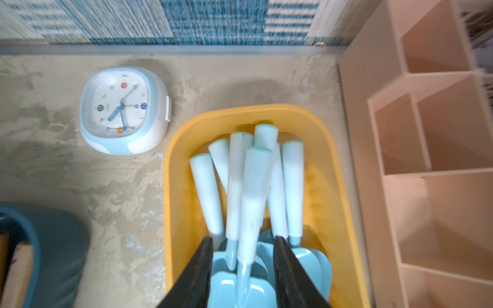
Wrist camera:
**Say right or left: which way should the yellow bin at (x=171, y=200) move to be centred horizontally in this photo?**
Right

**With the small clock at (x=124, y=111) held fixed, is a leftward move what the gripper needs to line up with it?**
Yes

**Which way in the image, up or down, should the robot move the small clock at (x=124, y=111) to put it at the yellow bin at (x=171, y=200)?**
Down

